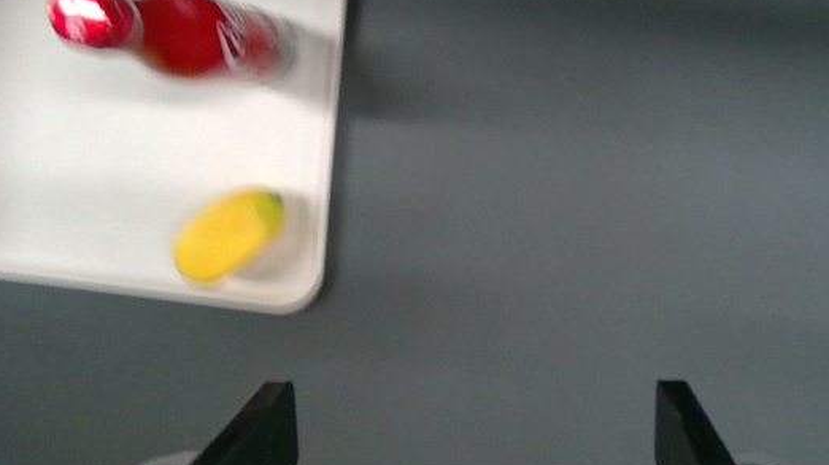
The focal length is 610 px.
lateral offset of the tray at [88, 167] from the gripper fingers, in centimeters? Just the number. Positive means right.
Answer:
-30.2
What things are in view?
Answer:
White tray, red bottle, yellow fruit-like object, grey surface, black gripper fingers
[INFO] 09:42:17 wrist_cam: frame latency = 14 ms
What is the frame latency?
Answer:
14 ms
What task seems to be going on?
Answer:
A robot seems to be moving items into or out of a tray.
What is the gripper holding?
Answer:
Nothing
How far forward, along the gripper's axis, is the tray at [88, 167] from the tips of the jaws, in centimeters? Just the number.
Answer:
29.7
